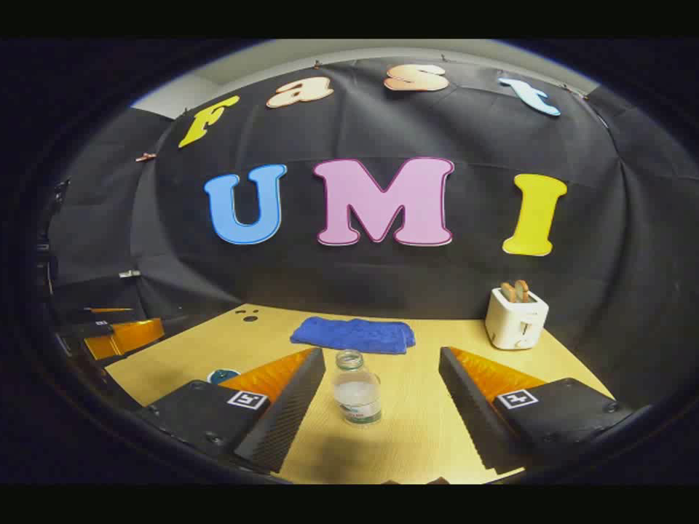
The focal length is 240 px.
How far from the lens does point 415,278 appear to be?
66.1 centimetres

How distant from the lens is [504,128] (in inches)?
18.03

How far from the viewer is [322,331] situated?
0.676 metres

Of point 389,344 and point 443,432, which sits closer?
point 443,432

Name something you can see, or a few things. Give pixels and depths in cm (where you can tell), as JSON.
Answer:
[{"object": "water bottle", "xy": [356, 397]}, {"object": "white toaster", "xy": [516, 318], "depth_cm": 42.1}]

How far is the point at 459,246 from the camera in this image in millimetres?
600

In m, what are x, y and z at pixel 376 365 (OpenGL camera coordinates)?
(0.059, -0.283, -0.500)

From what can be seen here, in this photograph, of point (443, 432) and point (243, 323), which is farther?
point (243, 323)

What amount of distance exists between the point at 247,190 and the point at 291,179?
0.177 m

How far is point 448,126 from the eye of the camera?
0.510m

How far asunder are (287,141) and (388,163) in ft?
1.119

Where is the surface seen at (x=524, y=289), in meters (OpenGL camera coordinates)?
(0.458, -0.081, -0.477)

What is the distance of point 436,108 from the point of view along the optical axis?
19.63 inches

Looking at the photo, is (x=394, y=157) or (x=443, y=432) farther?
(x=394, y=157)

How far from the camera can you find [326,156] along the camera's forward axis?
2.031ft

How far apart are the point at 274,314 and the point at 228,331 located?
8.25 inches

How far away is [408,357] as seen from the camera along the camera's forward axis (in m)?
0.520

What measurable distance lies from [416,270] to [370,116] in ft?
1.797
